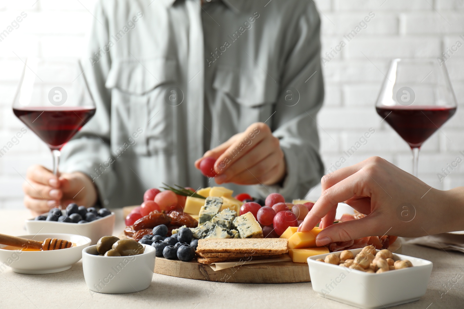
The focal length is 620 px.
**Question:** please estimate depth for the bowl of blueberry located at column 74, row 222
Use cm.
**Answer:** 72.2

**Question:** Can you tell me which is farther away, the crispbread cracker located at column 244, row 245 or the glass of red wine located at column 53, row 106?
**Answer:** glass of red wine

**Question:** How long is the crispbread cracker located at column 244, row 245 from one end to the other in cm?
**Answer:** 8.9

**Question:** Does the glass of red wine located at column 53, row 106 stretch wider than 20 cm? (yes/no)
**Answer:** no

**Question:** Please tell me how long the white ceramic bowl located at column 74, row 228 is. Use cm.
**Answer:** 10.0

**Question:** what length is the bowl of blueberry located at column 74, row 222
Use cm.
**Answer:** 10.3

